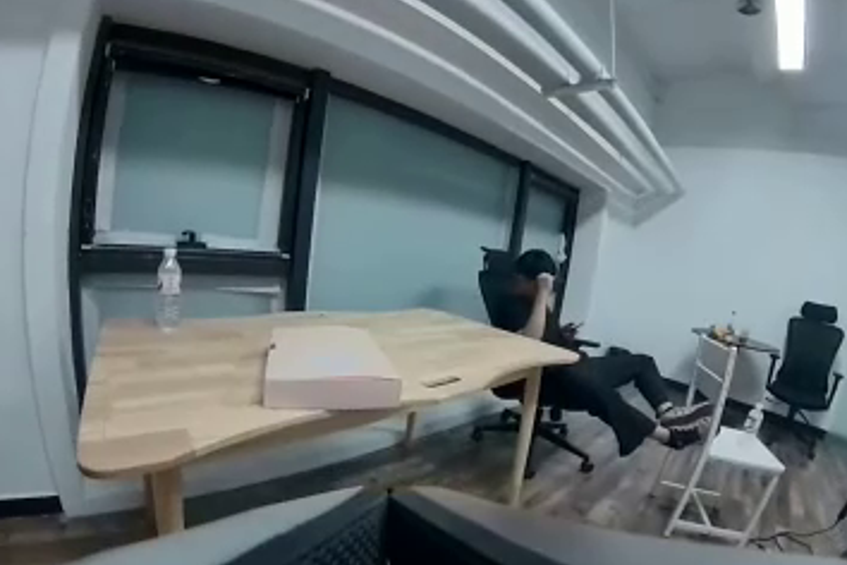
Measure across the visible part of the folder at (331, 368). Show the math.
Real size ≈ 23.2 cm
Endpoints: (266, 368), (393, 368)
Apparent size = 393 − 266 = 127 px
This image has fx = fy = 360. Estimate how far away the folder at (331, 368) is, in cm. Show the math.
Depth = focal length × real size / apparent size = 360 × 23.2 / 127 = 65.8 cm
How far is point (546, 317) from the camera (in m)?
1.823
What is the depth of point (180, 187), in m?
1.321
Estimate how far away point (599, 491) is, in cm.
154.0
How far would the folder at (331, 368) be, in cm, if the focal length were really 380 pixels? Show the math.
Depth = focal length × real size / apparent size = 380 × 23.2 / 127 = 69.4 cm
